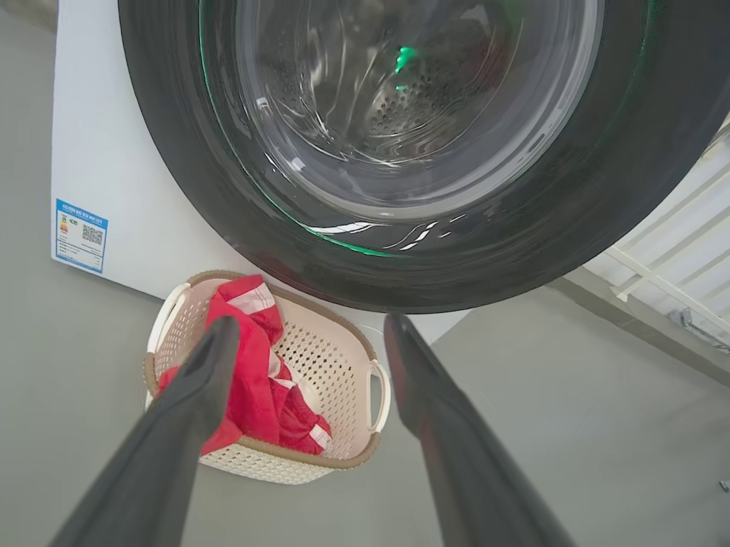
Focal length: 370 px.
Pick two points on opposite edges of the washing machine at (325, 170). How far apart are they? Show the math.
Actual size ≈ 65.9 cm
Edges: (52, 170), (687, 170)
Size in the image = 687 − 52 = 635 px
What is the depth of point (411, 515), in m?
0.57
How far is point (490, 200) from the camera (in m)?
0.41
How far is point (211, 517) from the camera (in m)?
0.45
